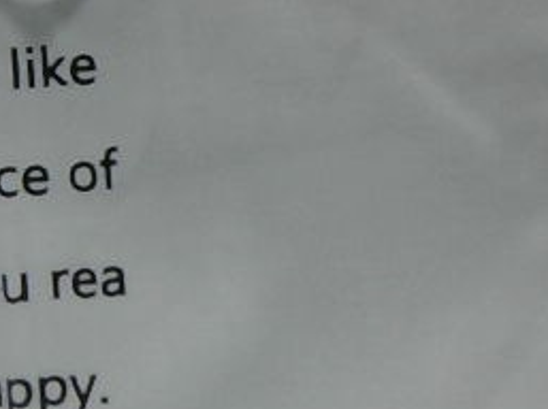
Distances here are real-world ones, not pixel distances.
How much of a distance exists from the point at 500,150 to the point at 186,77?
6.6 cm

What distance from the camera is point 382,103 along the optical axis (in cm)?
19.7

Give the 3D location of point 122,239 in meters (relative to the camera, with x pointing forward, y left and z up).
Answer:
(0.211, 0.031, -0.007)

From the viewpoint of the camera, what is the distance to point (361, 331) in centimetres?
20.2

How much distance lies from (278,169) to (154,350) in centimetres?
4.6

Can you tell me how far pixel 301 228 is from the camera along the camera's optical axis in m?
0.203

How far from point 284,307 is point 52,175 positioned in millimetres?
56

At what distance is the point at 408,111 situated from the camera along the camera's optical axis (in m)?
0.196

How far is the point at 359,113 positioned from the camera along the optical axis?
19.8cm

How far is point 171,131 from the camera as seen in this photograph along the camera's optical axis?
0.207m

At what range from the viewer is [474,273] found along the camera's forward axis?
0.196m

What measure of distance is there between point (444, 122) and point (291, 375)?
0.061m

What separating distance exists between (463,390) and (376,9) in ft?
0.259

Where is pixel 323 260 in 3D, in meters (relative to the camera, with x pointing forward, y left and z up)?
(0.202, -0.010, -0.011)

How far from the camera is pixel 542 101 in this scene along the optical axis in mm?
190

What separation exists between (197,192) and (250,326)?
3.0 centimetres

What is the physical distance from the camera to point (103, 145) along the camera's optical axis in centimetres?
21.0

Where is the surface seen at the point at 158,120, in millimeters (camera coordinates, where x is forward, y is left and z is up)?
(207, 24, 18)
